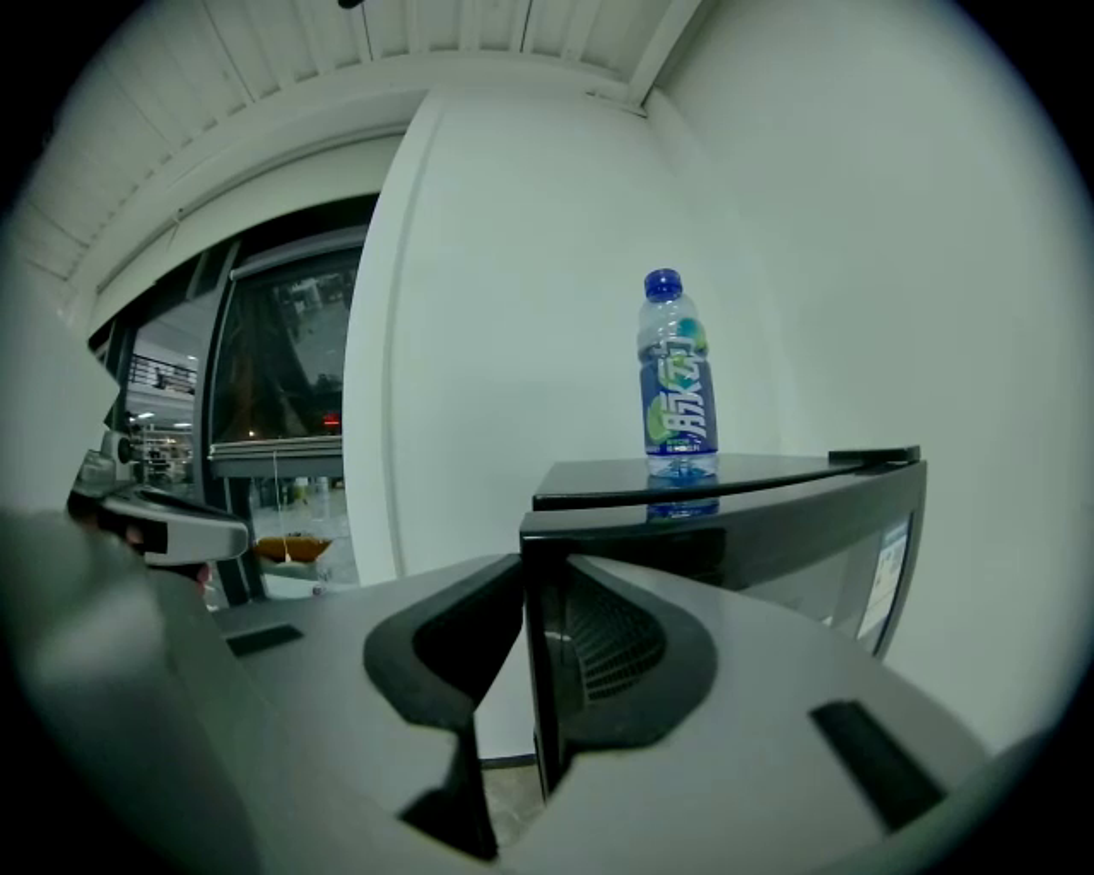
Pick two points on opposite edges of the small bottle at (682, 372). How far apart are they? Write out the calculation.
Physical size ≈ 6.1 cm
Endpoints: (641, 376), (708, 370)
Size in the image = sqrt((708 - 641)^2 + (376 - 370)^2) = 67 px
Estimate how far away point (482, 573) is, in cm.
8.8
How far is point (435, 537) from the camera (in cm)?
48.8
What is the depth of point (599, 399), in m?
0.56
